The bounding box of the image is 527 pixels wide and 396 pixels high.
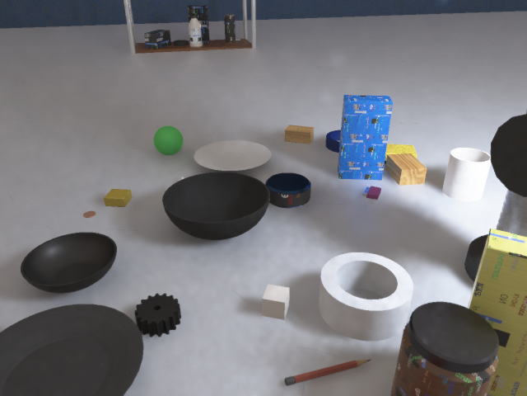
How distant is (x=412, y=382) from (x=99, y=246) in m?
0.47

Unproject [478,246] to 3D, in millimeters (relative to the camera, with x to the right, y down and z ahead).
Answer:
(309, 69, 633)

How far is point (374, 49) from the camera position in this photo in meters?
2.17

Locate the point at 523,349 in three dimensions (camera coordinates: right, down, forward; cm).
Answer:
(24.7, 14.3, 41.7)

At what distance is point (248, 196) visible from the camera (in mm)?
781

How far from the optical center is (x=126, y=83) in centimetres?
159.5

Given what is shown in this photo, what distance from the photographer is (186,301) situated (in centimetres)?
58.5

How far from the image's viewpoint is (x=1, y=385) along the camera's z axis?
0.47m

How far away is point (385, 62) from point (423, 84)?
0.38 metres

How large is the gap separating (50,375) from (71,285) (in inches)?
4.71

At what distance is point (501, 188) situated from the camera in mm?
866

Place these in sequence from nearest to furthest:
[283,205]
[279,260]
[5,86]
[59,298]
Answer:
1. [59,298]
2. [279,260]
3. [283,205]
4. [5,86]

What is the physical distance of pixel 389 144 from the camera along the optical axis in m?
1.00

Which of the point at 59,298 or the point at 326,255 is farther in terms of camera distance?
the point at 326,255

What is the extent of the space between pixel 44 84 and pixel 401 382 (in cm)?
160.1

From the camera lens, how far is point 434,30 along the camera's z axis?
2.70m

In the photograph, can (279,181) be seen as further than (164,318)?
Yes
